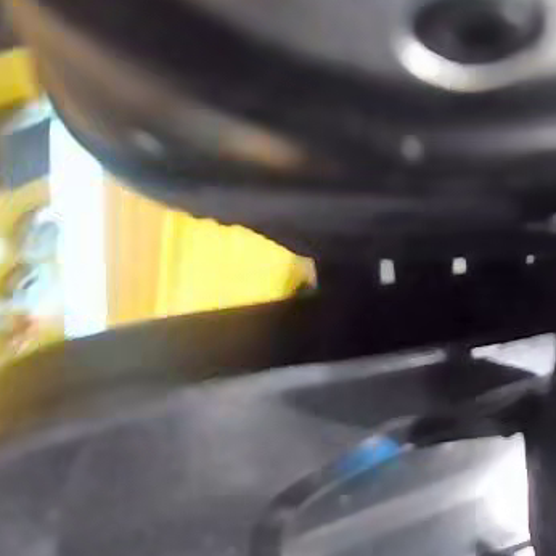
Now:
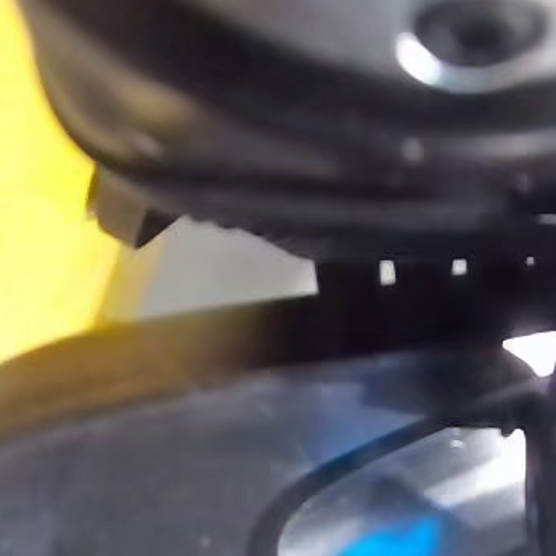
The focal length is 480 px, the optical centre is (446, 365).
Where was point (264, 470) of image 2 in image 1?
moved
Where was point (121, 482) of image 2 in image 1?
moved
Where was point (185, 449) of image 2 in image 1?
moved
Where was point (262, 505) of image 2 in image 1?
moved
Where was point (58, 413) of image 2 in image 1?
moved
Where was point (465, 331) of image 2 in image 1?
moved
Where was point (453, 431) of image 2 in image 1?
moved
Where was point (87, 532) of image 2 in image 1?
moved
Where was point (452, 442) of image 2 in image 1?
moved
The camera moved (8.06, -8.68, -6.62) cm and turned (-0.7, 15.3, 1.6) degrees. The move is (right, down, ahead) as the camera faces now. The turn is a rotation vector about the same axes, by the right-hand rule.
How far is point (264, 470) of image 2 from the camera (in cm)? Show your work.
Match in image 1: it moved, so can't triangulate
Estimated depth ≈ 8.3 cm
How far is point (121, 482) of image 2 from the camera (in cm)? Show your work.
Match in image 1: it moved, so can't triangulate
Estimated depth ≈ 7.5 cm
